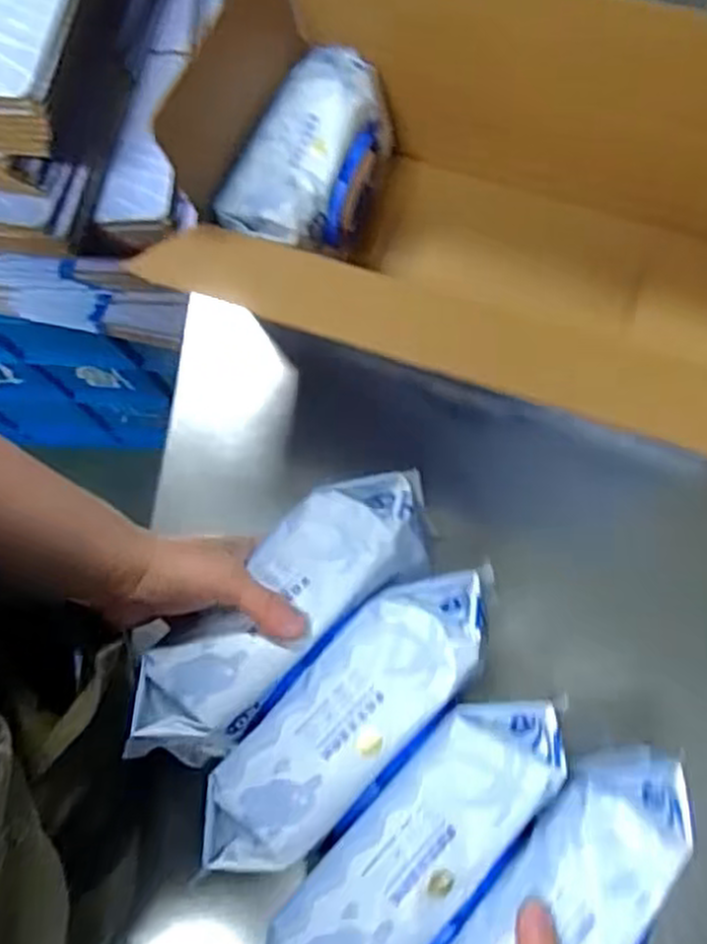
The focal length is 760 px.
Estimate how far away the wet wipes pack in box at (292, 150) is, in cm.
59.4
